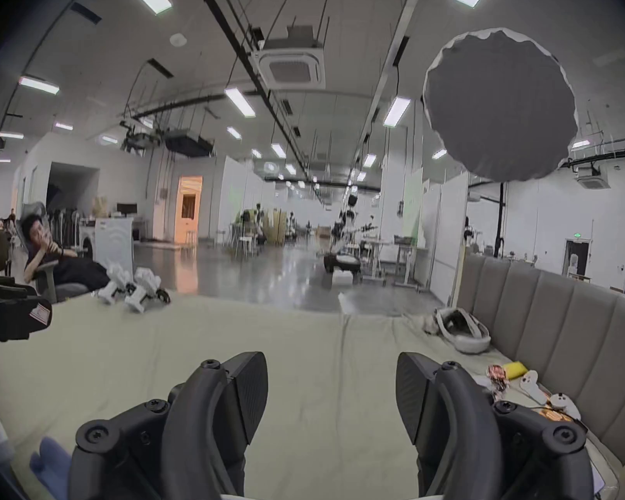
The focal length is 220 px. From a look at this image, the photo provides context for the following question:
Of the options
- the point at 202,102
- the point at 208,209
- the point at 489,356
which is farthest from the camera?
the point at 208,209

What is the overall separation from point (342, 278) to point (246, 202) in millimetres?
5185

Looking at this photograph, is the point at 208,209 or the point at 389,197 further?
the point at 208,209

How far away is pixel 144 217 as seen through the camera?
593.1 centimetres

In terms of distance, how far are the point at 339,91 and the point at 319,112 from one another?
1264 millimetres

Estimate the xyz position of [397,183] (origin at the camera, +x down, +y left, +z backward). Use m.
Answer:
(-1.896, -2.331, -5.703)

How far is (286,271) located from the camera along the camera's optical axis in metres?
4.239

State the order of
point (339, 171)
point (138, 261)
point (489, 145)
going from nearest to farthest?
point (489, 145)
point (138, 261)
point (339, 171)

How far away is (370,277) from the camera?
3894 mm

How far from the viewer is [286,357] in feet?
2.025

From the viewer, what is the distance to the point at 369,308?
252.8 centimetres

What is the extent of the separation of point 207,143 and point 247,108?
9.818 feet

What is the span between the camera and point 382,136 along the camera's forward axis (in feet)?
20.420

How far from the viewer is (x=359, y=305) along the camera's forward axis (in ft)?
8.570

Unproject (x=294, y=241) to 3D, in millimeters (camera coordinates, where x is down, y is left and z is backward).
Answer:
(-288, 580, -7072)

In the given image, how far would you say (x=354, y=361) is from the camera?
0.613m

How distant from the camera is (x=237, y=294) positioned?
2.755 m

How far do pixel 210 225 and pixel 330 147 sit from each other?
16.170ft

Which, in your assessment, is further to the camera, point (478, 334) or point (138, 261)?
point (138, 261)

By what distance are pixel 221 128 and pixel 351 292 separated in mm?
6819

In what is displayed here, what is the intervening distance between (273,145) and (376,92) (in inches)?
157.75

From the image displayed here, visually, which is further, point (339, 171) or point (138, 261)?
point (339, 171)

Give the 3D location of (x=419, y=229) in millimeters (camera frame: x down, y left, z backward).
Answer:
(-378, -1856, -3537)
